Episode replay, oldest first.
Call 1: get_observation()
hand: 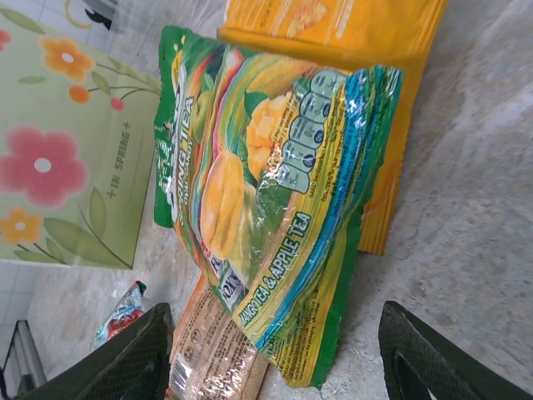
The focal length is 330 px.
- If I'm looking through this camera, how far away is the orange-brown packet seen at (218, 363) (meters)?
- 0.172 meters
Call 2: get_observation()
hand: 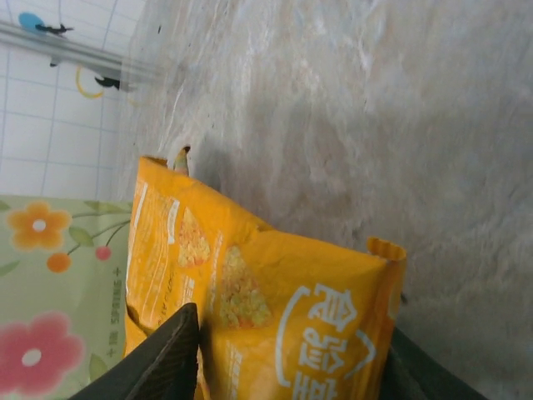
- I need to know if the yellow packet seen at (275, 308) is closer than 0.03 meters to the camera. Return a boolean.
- false
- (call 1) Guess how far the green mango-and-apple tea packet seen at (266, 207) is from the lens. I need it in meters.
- 0.116 meters
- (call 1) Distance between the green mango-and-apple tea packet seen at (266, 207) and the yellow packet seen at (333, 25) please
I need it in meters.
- 0.073 meters
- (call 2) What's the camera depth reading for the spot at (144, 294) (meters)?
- 0.159 meters
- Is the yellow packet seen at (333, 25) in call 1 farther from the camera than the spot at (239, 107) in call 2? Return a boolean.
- false
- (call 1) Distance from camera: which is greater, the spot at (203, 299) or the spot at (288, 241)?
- the spot at (203, 299)
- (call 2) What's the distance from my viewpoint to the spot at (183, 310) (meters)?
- 0.085 meters
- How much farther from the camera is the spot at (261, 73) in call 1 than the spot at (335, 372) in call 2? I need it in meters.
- 0.058 meters
